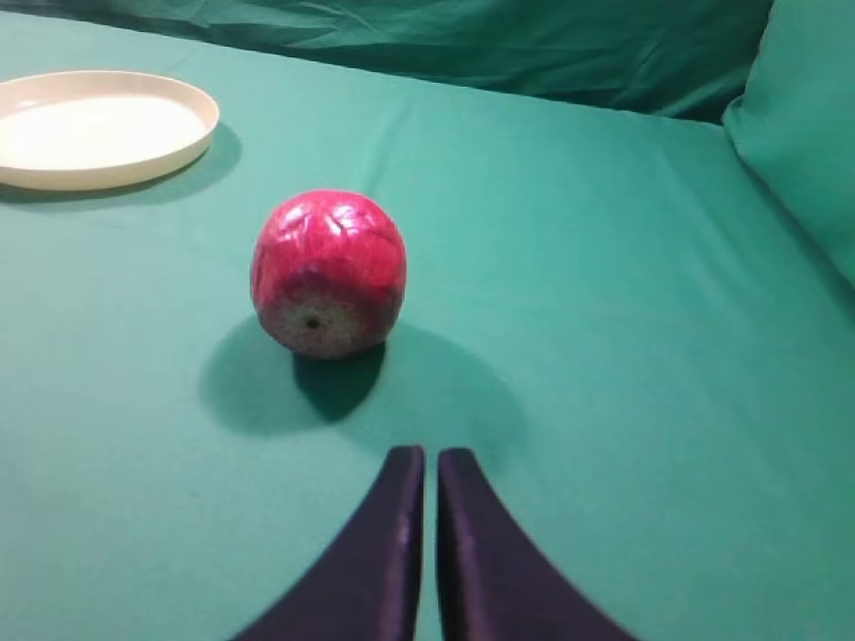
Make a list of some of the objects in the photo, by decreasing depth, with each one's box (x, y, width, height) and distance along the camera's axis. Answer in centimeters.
- beige plate: [0, 71, 219, 120]; 51.3 cm
- red apple: [251, 190, 155, 169]; 29.2 cm

